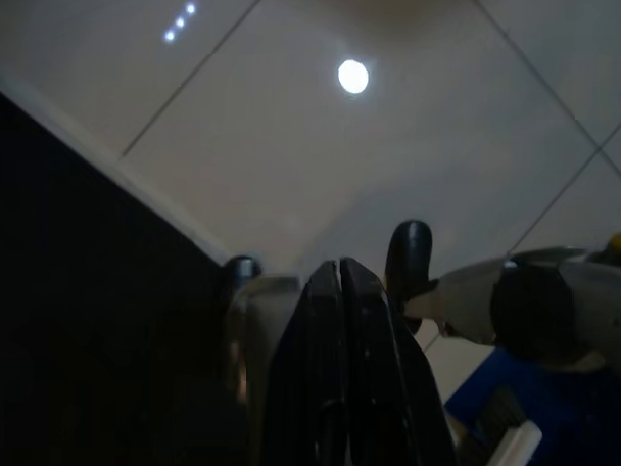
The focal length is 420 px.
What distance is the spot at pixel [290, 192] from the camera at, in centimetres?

About 65.9cm from the camera.

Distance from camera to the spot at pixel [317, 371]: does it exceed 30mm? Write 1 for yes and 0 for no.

1

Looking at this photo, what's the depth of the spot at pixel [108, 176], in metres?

The depth is 0.629m.

